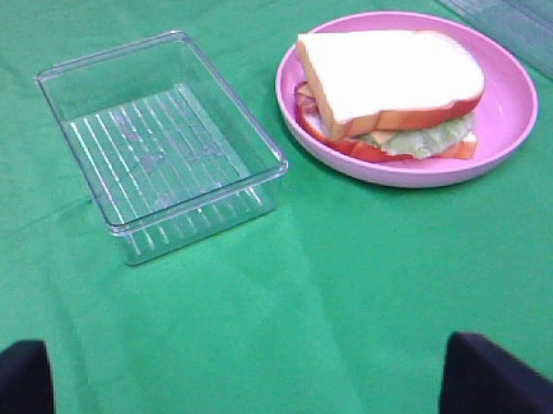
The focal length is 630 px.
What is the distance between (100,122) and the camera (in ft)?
1.759

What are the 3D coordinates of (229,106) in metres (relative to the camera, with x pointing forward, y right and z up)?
(0.494, -0.037, 0.079)

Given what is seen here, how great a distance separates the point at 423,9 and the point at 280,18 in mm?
147

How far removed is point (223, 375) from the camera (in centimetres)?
38.5

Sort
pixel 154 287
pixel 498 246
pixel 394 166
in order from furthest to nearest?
pixel 394 166
pixel 498 246
pixel 154 287

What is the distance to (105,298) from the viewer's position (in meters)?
0.419

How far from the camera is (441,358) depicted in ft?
1.304

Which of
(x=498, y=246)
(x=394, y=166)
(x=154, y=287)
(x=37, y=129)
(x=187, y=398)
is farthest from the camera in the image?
(x=37, y=129)

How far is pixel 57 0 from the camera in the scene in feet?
2.172

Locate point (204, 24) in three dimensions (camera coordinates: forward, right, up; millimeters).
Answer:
(637, -73, 184)

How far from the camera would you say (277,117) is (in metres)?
0.544

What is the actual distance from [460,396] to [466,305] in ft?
1.070

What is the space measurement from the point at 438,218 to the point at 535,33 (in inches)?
9.01

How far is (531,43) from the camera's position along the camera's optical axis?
59.3 centimetres

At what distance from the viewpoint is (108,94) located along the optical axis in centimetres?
54.6

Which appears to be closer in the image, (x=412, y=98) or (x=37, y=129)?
(x=412, y=98)

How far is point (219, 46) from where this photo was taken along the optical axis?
2.009ft

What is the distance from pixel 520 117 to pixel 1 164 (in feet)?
1.378

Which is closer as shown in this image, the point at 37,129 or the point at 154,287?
the point at 154,287

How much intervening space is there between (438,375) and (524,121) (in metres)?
0.230

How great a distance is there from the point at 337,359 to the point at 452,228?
0.461 ft

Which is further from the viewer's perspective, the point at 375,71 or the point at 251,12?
the point at 251,12

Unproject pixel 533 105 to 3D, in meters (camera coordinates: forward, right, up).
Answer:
(0.514, 0.203, 0.081)
